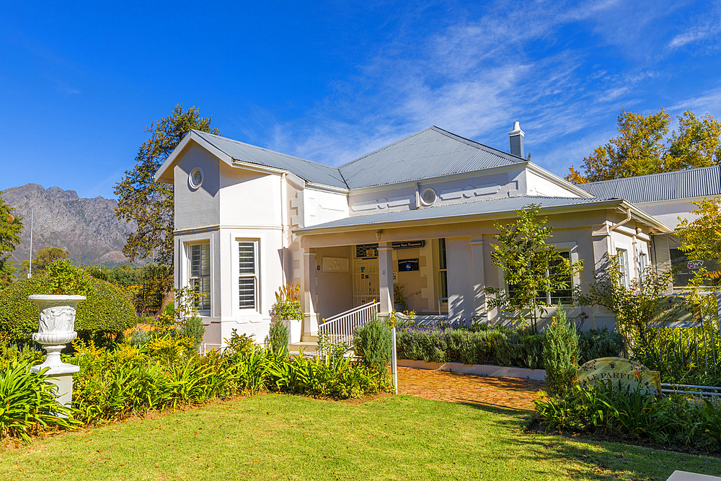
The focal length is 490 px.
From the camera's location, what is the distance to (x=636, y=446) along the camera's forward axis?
5.91m

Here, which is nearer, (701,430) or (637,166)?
(701,430)

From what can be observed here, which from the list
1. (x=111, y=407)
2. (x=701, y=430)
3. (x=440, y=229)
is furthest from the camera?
(x=440, y=229)

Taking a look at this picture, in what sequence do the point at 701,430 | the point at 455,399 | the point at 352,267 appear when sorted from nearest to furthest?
the point at 701,430, the point at 455,399, the point at 352,267

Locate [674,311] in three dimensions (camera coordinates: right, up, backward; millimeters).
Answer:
(7385, -1662, -11445)

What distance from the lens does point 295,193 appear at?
16.6 metres

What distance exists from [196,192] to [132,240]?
42.2 ft

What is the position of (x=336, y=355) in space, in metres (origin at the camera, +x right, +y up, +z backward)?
(-0.48, -2.30, -9.74)

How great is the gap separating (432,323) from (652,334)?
6.23m

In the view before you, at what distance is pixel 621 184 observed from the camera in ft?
90.9

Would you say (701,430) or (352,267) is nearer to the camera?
(701,430)

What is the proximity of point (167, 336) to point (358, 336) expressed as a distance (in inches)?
181

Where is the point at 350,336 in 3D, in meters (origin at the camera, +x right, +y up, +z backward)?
(-0.31, -2.85, -14.48)

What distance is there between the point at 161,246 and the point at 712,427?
1048 inches

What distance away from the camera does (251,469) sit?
546cm

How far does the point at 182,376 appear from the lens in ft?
28.7

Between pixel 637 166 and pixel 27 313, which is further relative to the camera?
pixel 637 166

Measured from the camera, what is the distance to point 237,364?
9.63m

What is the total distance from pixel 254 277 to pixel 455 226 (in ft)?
21.5

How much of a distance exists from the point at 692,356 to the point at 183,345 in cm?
969

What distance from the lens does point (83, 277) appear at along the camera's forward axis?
28.3 ft

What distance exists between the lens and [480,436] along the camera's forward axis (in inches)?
259

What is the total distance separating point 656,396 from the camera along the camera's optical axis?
21.9 ft
